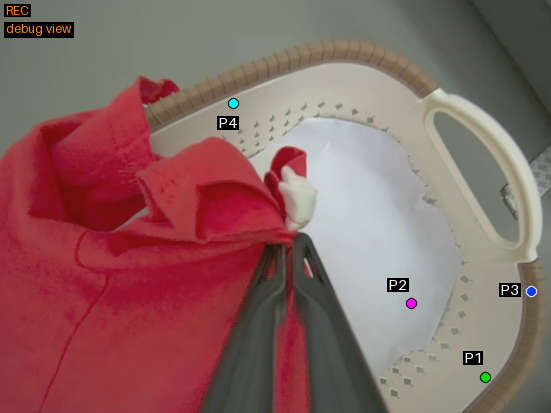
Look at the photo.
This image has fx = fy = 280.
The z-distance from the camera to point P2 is 23.1 cm.
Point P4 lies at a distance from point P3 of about 21.1 cm.
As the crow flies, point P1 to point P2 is 7.9 cm.
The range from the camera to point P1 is 15.6 cm.
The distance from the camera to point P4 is 16.9 cm.
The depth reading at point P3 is 15.5 cm.
